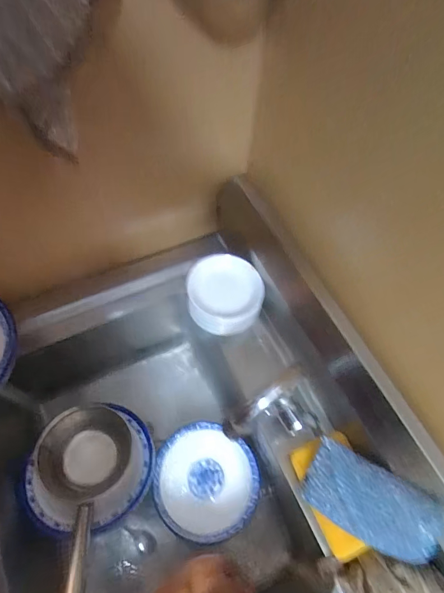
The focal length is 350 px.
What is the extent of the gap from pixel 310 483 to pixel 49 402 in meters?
0.453

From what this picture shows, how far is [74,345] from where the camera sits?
1.662 feet

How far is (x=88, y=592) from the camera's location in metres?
0.476

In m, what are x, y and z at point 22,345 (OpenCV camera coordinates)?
(-0.266, 0.065, 0.469)

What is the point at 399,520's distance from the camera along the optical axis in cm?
32.7

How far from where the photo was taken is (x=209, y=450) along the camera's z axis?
58.7cm

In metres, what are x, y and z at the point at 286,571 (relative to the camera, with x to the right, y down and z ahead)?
(0.091, 0.387, 0.493)

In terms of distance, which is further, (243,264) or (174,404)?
(174,404)

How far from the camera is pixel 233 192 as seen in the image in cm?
51.2

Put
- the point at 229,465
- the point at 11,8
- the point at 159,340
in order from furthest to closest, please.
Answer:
the point at 159,340 → the point at 229,465 → the point at 11,8

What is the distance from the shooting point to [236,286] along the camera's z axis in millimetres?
457

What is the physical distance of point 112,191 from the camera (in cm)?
47.4

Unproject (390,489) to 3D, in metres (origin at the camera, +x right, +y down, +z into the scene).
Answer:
(0.162, 0.186, 0.338)

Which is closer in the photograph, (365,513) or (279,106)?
(365,513)

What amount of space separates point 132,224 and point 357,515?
45.7cm

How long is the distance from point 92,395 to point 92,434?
9.2 centimetres

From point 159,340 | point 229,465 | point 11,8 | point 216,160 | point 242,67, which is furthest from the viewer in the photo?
point 159,340

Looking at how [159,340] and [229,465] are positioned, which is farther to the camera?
[159,340]

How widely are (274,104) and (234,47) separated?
139mm

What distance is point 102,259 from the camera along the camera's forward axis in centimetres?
54.8

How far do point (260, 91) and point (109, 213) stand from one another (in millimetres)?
267

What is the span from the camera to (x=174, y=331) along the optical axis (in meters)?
0.647

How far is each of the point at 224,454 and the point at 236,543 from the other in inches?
4.85
